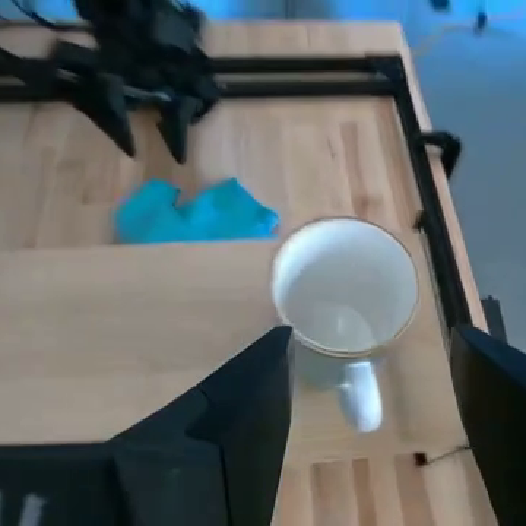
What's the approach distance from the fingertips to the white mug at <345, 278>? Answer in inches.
7.4 in in the pointing direction.

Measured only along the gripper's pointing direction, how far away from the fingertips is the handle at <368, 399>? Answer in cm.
Roughly 14.3 cm ahead of the tips.

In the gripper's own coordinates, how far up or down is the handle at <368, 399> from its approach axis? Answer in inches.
Move the gripper 4.7 in down.

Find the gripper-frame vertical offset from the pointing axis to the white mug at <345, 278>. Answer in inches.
Move 2.4 in down.

